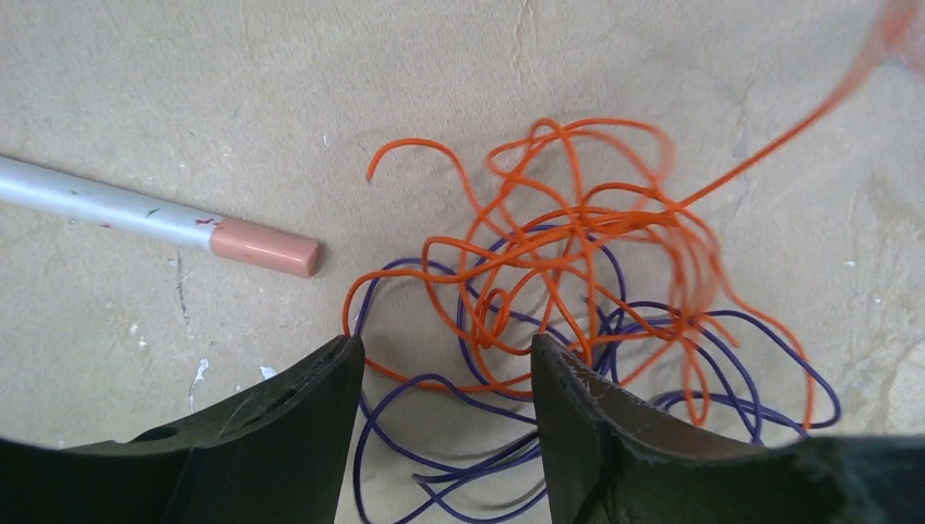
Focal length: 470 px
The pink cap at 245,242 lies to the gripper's left.
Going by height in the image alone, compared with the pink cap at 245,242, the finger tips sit lower.
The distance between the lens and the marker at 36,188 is 0.138 metres.
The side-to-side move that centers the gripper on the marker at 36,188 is 0.121 metres to the left.
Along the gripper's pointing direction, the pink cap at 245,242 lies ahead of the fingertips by 0.022 metres.
